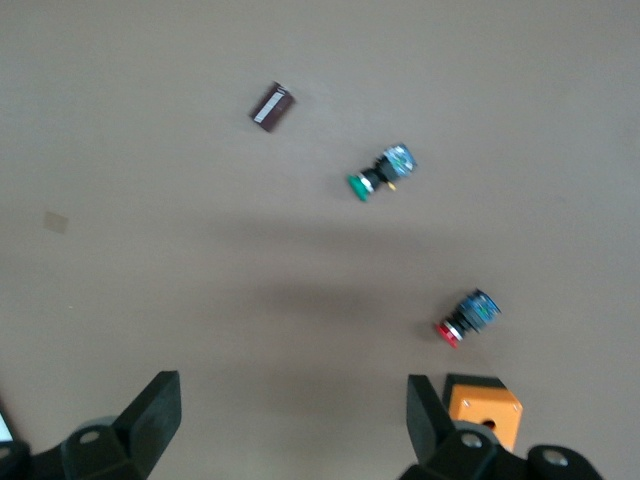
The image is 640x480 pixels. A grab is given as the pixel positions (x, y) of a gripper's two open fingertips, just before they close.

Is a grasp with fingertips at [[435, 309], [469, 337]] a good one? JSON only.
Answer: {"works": true}

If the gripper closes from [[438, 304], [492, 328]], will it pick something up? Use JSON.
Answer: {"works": true}

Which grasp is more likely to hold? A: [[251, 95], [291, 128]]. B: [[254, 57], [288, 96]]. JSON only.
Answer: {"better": "A", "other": "finger_hits_object"}

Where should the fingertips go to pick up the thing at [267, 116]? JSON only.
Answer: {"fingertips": [[257, 94], [289, 123]]}

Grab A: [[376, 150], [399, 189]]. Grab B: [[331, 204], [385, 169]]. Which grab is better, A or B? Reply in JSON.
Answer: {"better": "A", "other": "finger_hits_object"}

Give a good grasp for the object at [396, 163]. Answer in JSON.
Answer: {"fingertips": [[368, 154], [396, 195]]}

